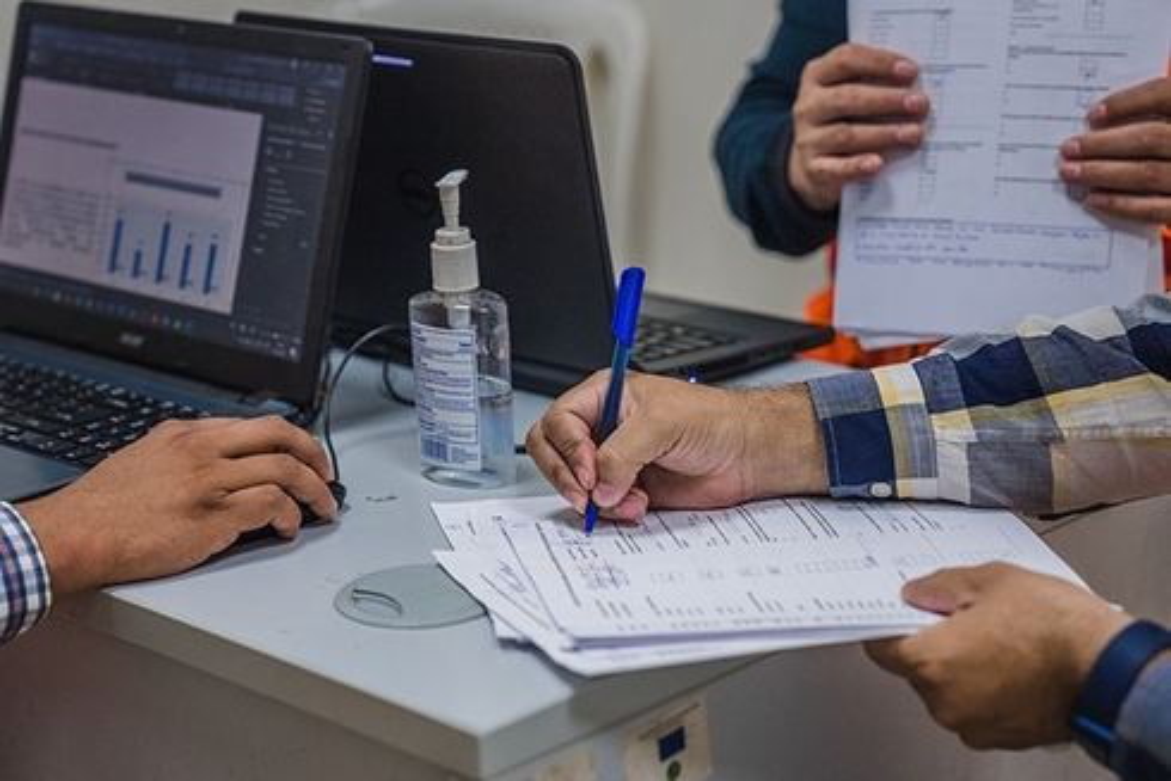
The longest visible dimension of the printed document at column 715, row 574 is 0.30 meters.
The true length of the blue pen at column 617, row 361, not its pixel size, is 0.14 meters.
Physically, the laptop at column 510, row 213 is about 0.37 meters in length.
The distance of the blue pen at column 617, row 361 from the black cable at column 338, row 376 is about 0.32 meters.
